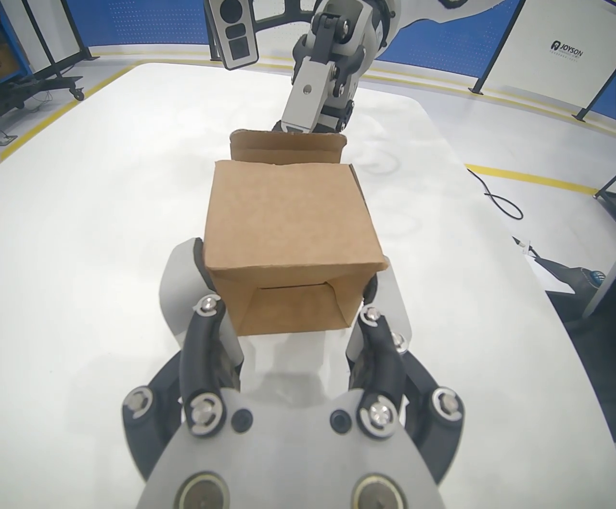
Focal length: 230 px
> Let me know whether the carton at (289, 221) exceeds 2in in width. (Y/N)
Y
